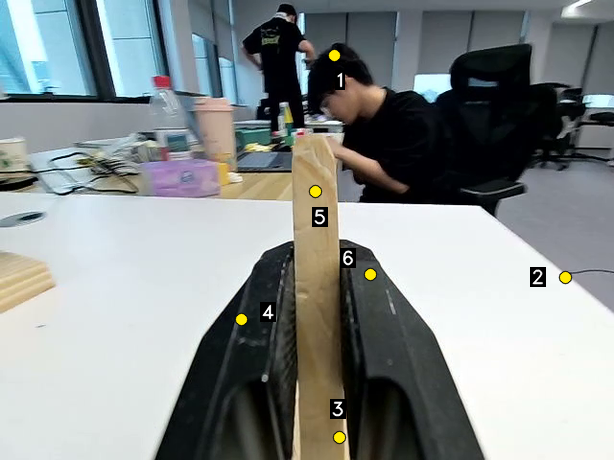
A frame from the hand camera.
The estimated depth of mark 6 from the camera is 0.072 m.
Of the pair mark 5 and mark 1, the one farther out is mark 1.
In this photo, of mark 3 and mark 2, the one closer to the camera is mark 3.
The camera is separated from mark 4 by 0.061 m.
